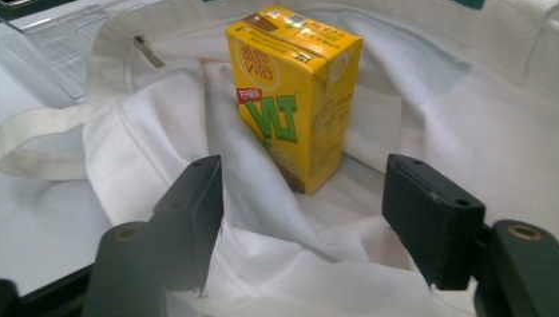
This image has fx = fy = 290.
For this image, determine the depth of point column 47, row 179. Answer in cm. 23.6 centimeters
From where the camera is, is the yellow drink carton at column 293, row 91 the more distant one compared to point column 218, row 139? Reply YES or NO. NO
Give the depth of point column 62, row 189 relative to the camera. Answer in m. 0.229 meters
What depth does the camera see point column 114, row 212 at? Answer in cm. 12.9 centimeters
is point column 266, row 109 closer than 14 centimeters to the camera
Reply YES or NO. NO
